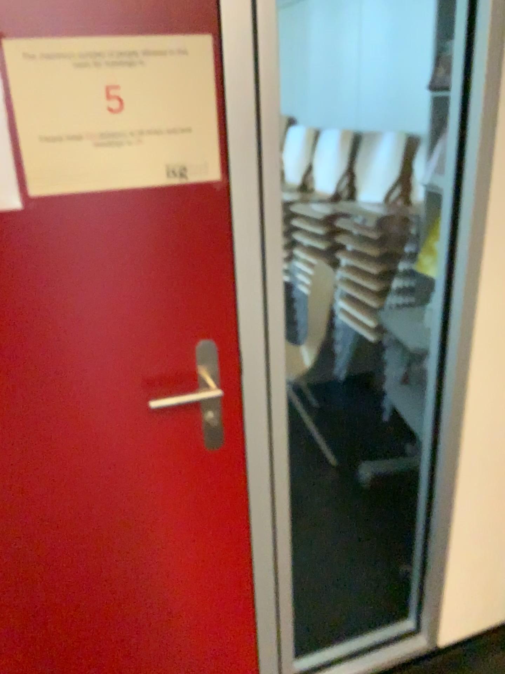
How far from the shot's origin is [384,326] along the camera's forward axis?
267 cm

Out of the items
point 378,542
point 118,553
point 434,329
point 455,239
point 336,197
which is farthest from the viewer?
point 336,197

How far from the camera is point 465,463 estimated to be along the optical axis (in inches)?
54.5

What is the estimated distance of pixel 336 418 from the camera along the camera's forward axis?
9.56ft

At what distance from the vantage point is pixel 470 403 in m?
1.32

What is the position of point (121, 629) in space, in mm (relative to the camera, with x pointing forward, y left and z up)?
(1193, 272, -625)

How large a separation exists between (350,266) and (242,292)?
6.31 feet

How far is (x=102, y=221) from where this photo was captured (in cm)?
90

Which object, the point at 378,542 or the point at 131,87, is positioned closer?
the point at 131,87

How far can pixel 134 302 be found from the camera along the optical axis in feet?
3.16

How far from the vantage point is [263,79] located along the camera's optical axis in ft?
2.97

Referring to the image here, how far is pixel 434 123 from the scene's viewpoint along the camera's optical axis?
2287mm

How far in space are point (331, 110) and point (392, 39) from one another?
868 mm

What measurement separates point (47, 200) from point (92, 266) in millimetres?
121

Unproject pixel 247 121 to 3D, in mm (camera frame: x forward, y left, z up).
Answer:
(919, 7, 335)

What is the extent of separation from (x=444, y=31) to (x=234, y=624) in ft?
7.00

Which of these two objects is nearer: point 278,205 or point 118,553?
point 278,205

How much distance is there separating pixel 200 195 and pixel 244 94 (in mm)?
171

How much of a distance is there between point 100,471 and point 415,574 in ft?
3.40

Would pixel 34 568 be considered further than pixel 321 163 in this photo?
No

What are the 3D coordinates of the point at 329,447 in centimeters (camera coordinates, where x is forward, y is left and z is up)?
(268, -36, -55)

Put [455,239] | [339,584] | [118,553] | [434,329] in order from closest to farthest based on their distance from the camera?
1. [118,553]
2. [455,239]
3. [434,329]
4. [339,584]

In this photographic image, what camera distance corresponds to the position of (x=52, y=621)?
1.12 metres
